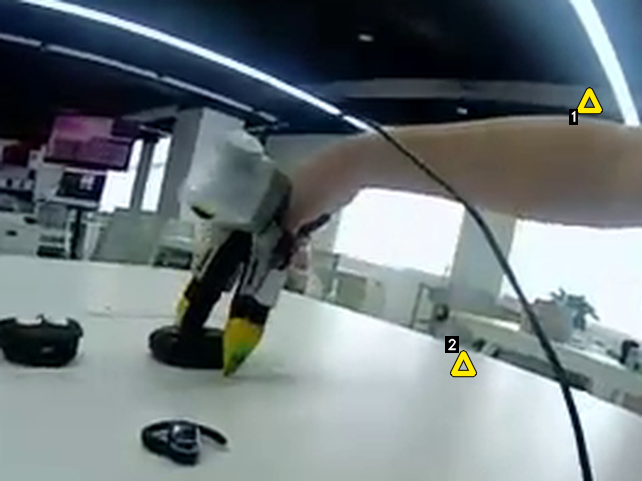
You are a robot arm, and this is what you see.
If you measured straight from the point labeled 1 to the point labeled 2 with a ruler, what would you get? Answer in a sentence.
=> The segment joining the point labeled 1 and the point labeled 2 has a length of 3.90 m.
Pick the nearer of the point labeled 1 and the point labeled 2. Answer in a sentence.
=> Of the point labeled 1 and the point labeled 2, the camera is closer to the point labeled 2.
